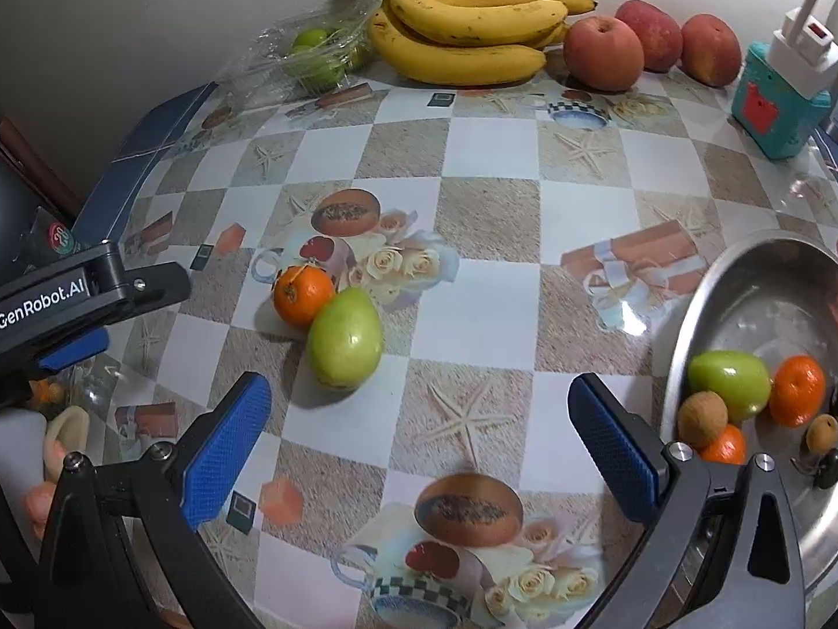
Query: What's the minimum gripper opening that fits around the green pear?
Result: 1.6 inches or so.
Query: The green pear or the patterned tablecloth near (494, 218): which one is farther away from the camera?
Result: Farther: the patterned tablecloth
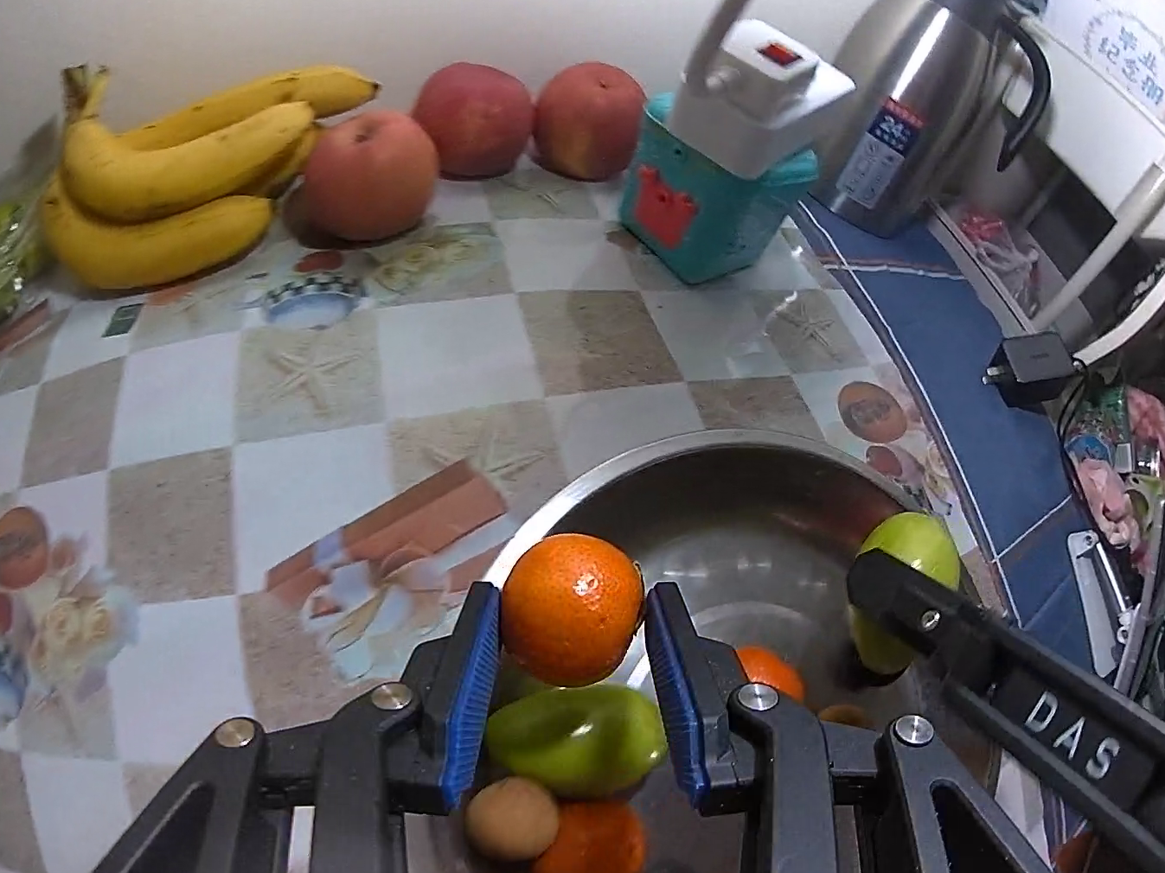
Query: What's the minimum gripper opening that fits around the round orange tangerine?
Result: 1.2 inches or so.
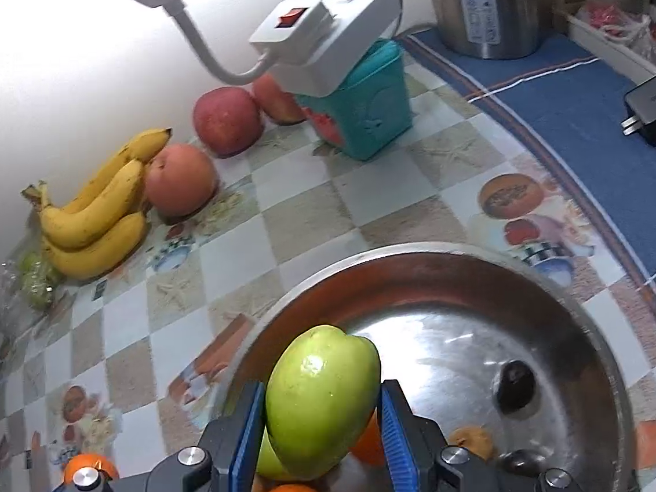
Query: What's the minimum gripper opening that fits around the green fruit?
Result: 1.4 inches or so.
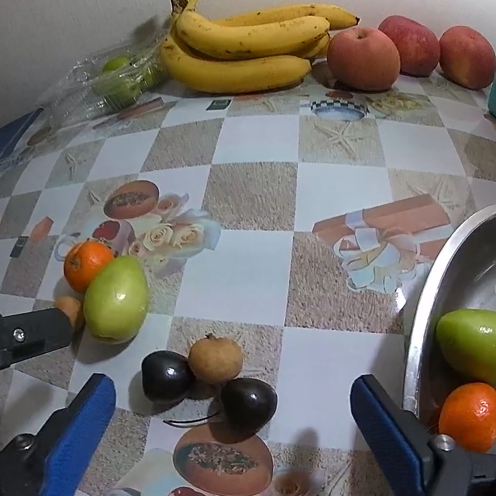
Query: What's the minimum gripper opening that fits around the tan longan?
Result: 1.1 inches or so.
